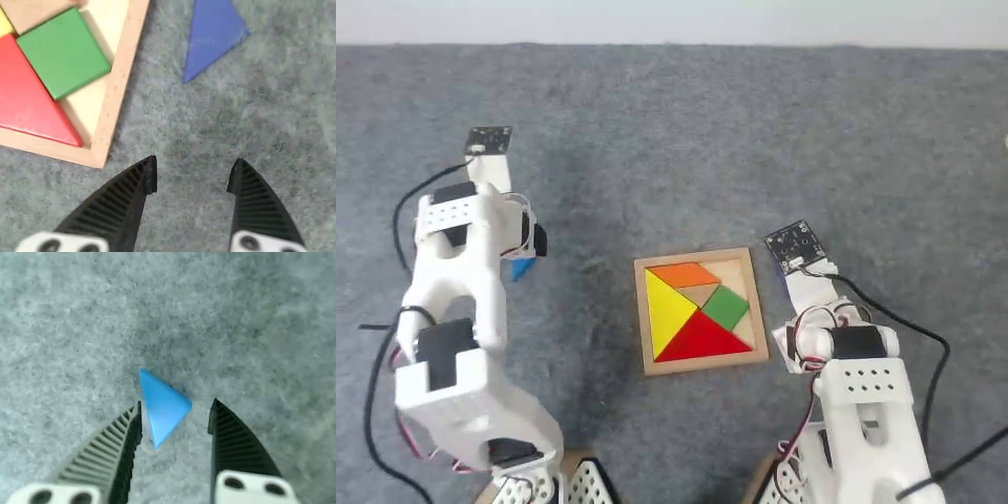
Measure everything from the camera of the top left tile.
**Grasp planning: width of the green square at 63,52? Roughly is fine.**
4 centimeters

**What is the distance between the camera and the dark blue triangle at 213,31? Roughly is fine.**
14 centimeters

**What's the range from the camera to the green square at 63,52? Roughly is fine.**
13 centimeters

